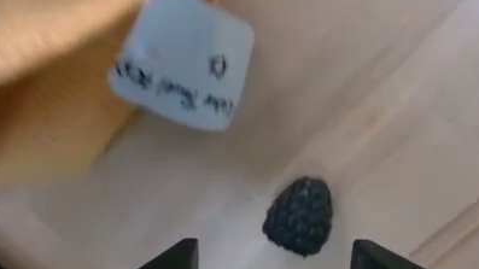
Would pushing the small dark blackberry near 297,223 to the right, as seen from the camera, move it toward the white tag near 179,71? no
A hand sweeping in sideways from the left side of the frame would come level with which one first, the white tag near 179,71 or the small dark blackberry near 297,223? the white tag
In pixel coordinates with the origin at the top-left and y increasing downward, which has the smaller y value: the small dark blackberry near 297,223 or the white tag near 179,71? the white tag
